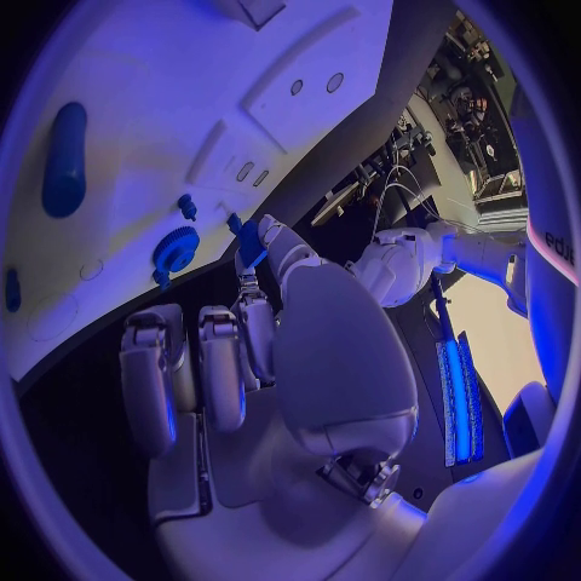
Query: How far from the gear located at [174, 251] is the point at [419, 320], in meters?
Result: The segment joining the point at [419, 320] and the gear located at [174, 251] has a length of 2.472 meters.
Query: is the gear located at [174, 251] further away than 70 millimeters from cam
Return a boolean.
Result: True
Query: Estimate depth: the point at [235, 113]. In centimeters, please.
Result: Along the camera's viewing axis, the point at [235, 113] is 9.1 centimeters out.
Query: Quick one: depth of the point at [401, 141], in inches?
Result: The point at [401, 141] is at a depth of 35.4 inches.
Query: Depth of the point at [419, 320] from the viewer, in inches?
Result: The point at [419, 320] lies at roughly 67.8 inches from the camera.
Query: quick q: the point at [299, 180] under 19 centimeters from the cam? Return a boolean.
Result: False
